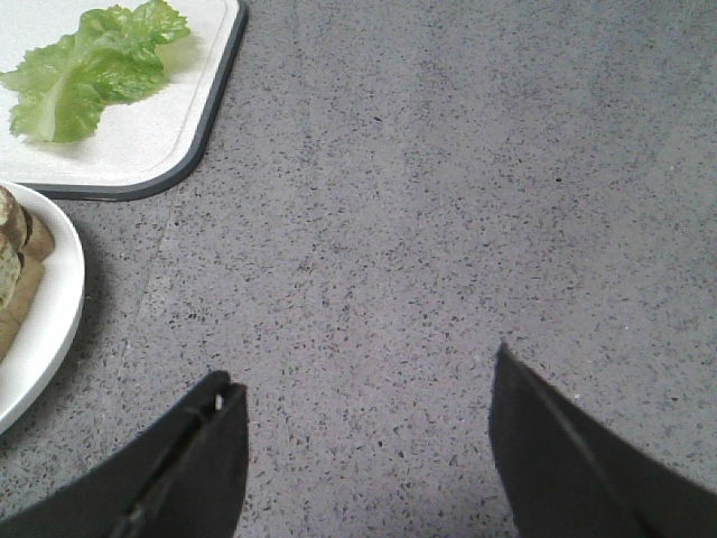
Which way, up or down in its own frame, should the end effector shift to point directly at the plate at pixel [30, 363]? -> down
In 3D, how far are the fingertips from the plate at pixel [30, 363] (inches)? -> 8
